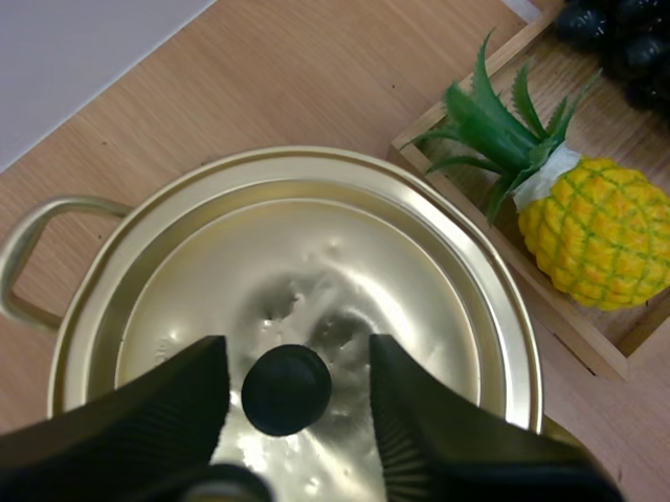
How far from the camera would you say the lid knob seen at <287, 389> is? I need it in mm.
Answer:
Around 116 mm
Camera distance of the spot at pixel <74, 167>? I need it in mm.
Answer:
Around 233 mm
How far away does the spot at pixel <366, 218> sit from the point where this was shot? I need it in mm.
Answer:
Around 153 mm
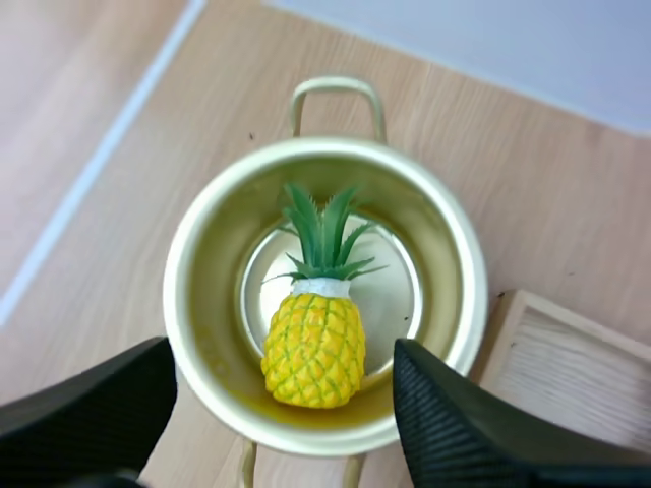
How far from the camera would you say the spot at pixel <424, 240> is? I need it in mm.
Answer:
Around 243 mm
Camera distance of the pot seen at <194, 245>? I need it in mm.
Answer:
Around 231 mm
How far away does the spot at pixel <234, 445> sit from the point where this was shot? I need it in mm.
Answer:
Around 267 mm
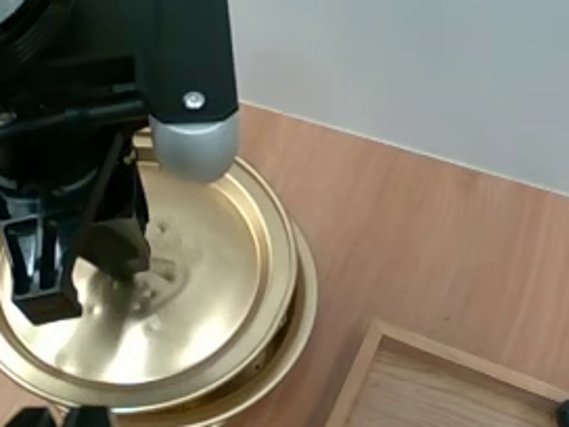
How far from the camera would you say the spot at pixel <277, 319> is? I need it in mm.
Answer:
Around 402 mm
Camera distance of the spot at pixel <524, 36>? I need it in mm.
Answer:
Around 467 mm
How far away does the spot at pixel <450, 371> sit from the point where this was shot? I need it in mm.
Answer:
Around 459 mm
